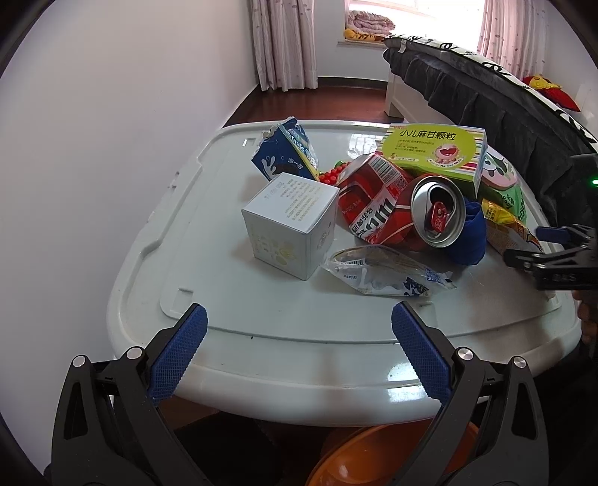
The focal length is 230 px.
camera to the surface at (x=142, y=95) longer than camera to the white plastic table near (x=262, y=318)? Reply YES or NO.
YES
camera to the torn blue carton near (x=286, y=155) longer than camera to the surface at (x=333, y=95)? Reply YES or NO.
NO
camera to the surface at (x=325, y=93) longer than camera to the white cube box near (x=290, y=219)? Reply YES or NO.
YES
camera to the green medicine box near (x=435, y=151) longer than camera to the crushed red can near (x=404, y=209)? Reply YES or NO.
YES
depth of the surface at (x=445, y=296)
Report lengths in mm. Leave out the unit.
182
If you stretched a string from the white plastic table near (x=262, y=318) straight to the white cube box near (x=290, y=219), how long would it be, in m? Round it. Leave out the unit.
0.08
